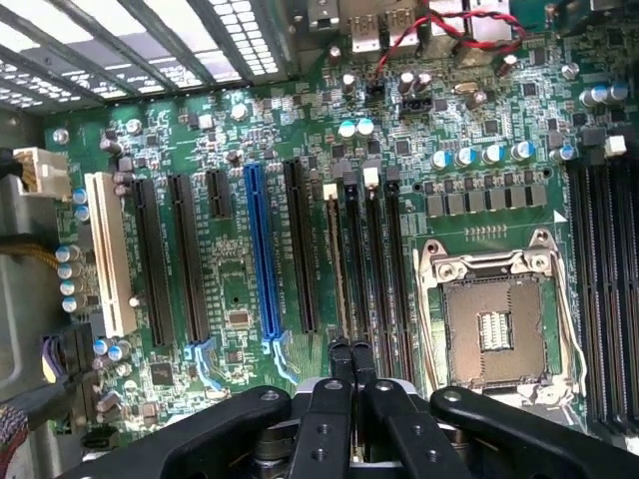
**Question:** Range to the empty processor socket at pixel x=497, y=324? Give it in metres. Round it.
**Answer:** 0.20 metres

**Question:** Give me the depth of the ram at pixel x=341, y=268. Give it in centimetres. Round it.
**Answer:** 21 centimetres

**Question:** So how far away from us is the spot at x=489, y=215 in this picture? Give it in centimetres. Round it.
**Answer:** 20 centimetres

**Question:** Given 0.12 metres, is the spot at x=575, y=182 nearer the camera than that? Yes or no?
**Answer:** no

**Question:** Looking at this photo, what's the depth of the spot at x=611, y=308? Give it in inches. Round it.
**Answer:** 8 inches

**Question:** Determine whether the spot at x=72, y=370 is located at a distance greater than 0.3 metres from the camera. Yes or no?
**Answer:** no

